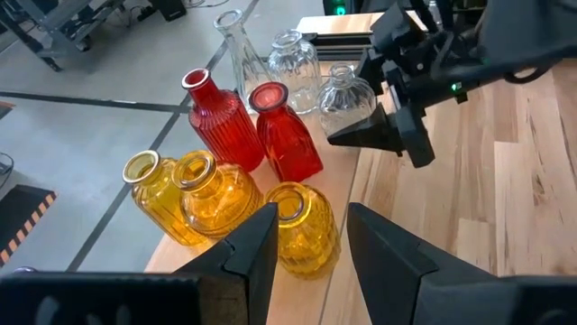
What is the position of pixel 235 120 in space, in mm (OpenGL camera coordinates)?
(-56, 46, -302)

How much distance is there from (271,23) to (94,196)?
216.8 cm

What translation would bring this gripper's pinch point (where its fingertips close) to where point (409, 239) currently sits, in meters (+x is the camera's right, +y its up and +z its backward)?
(0.020, 0.000, 0.035)

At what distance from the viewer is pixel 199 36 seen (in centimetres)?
293.6

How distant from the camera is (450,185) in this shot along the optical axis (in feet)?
1.433

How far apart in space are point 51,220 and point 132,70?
160.6 cm

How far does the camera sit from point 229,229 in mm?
227

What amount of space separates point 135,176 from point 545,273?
18.24 inches

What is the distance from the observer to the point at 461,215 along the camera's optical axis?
408 millimetres

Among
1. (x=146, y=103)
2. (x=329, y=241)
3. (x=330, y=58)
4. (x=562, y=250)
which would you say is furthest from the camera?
(x=146, y=103)

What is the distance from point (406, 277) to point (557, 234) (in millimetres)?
437

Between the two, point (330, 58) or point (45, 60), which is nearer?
point (330, 58)

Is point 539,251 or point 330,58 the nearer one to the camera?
point 539,251

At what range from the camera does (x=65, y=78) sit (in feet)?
10.283

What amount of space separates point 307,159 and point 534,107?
16.76 inches

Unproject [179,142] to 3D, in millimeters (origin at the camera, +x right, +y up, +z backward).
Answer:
(-776, 163, -2048)

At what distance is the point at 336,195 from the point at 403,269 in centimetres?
24.7

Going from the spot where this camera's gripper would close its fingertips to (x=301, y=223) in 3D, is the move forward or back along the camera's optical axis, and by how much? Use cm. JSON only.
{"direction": "forward", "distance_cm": 9.4}

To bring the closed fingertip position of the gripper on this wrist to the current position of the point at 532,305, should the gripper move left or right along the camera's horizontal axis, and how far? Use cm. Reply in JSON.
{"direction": "right", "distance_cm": 2.1}

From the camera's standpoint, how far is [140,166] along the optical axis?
253mm

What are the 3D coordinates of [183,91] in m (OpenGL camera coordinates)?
(-0.887, 0.612, -2.417)

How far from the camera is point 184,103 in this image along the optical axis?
231.1cm

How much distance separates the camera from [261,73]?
1.221 feet

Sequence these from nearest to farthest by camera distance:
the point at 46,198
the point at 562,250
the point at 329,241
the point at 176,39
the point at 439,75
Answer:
the point at 329,241 < the point at 439,75 < the point at 562,250 < the point at 46,198 < the point at 176,39

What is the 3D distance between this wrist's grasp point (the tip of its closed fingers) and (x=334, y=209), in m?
0.198

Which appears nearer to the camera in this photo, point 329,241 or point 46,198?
point 329,241

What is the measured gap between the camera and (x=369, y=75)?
354 millimetres
